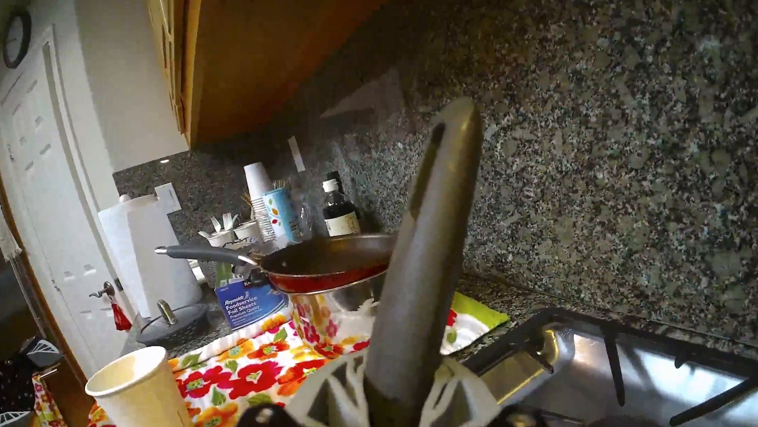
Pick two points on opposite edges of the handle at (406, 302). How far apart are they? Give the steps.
Real size ≈ 2.0 cm
Endpoints: (381, 297), (447, 311)
Apparent size = √((447 - 381)² + (311 - 297)²) = 67 px
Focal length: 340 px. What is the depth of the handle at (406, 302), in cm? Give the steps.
Distance = focal length × real size / apparent size = 340 × 2.0 / 67 = 10.1 cm
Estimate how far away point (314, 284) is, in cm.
37.9
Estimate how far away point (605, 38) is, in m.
0.270
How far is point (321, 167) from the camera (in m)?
0.951
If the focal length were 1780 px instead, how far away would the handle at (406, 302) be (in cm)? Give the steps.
Distance = focal length × real size / apparent size = 1780 × 2.0 / 67 = 53.1 cm
